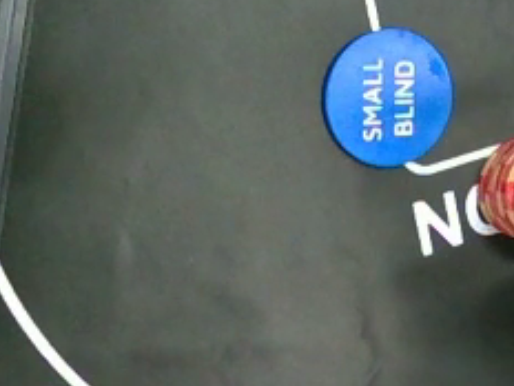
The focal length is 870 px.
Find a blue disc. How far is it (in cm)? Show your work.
Pixel: (386, 98)
Edges: (387, 29), (387, 167)
Span in pixels = 167 - 29 = 138 px
Actual span ≈ 4.9 cm
Distance = focal length · actual span / span in pixels = 870 · 4.9 / 138 = 30.9 cm
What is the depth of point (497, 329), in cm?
35.9
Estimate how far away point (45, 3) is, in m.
0.280
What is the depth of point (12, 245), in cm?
29.7
